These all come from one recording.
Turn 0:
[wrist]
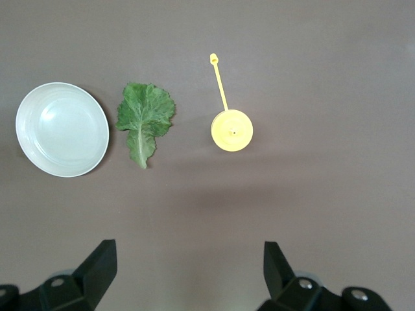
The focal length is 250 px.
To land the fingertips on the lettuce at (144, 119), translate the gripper 11.9 centimetres to the left, 9.4 centimetres up and 36.8 centimetres forward.
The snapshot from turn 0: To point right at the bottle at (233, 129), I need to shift 4.7 centimetres to the right and 7.5 centimetres up.
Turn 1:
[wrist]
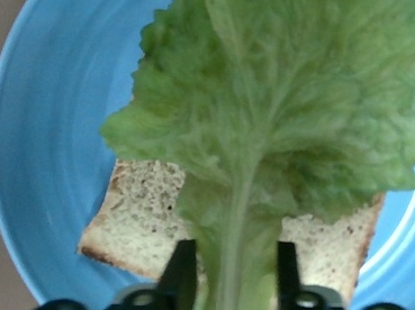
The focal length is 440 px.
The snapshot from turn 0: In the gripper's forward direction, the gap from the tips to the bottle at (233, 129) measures 20.6 centimetres.
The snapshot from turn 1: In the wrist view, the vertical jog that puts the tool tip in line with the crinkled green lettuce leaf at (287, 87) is 7.0 centimetres up.
